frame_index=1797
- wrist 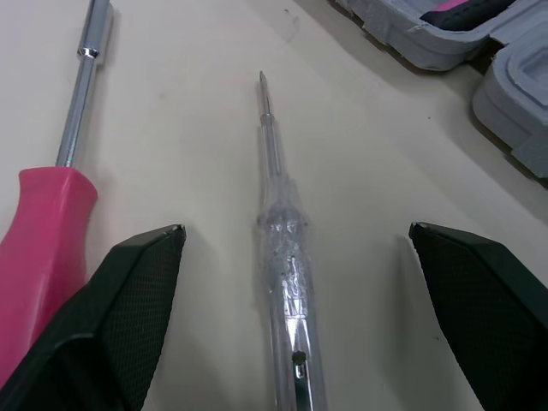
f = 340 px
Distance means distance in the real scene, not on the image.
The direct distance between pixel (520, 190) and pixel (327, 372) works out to 87 millimetres.
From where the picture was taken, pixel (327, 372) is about 88 millimetres away.
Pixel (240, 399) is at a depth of 86 millimetres.
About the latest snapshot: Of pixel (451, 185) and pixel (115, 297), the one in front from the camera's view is pixel (115, 297).
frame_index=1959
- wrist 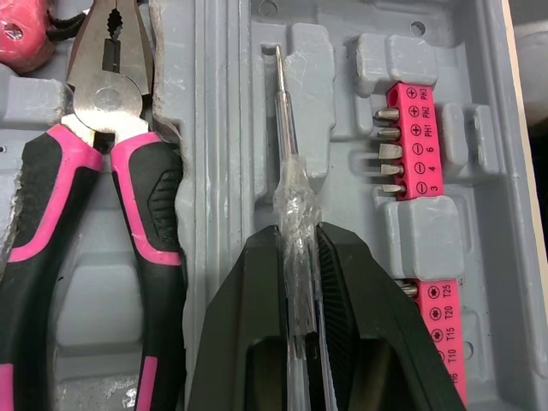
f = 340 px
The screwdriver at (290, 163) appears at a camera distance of 108 millimetres.
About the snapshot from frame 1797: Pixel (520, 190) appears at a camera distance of 110 millimetres.
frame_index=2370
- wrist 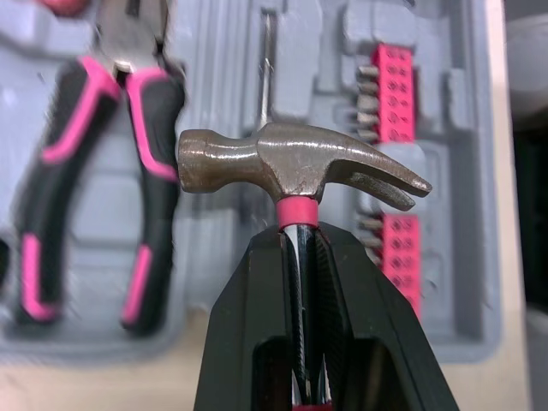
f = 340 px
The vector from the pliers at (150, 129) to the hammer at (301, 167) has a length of 67 millimetres.
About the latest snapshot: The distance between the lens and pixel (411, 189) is 99 millimetres.
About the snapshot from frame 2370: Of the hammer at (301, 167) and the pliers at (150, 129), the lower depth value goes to the hammer.
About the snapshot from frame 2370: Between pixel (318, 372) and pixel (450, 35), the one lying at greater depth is pixel (450, 35).
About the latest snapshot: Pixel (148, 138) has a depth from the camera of 129 millimetres.
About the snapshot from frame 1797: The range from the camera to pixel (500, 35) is 118 millimetres.
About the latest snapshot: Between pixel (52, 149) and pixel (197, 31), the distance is 75 millimetres.
